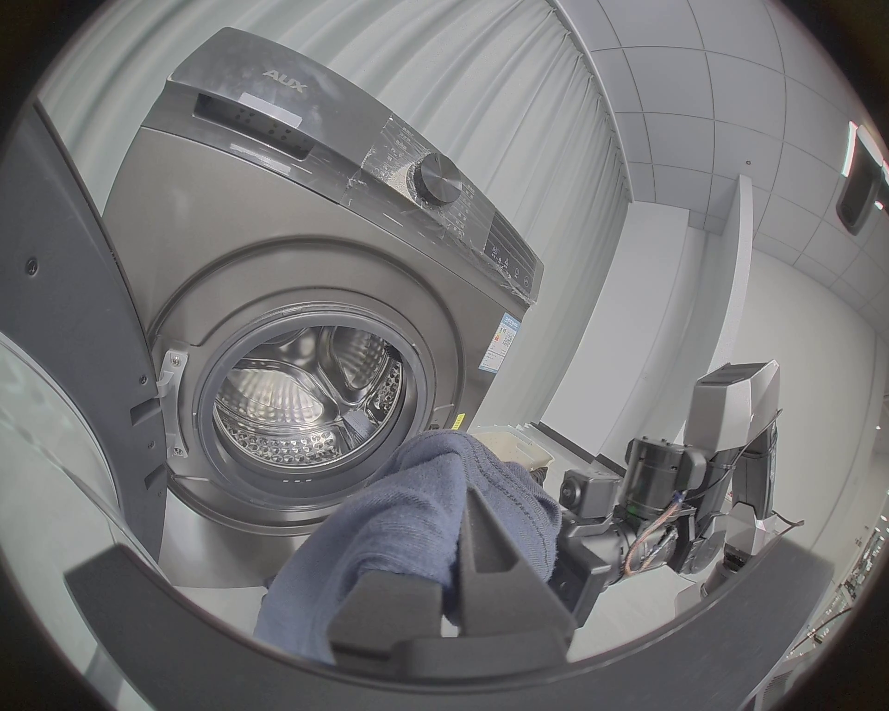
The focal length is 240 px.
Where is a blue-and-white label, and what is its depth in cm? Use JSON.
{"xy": [507, 329], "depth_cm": 44.3}
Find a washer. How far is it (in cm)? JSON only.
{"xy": [331, 292], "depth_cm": 23.8}
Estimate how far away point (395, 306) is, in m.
0.291
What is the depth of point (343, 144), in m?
0.164
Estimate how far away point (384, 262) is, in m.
0.255
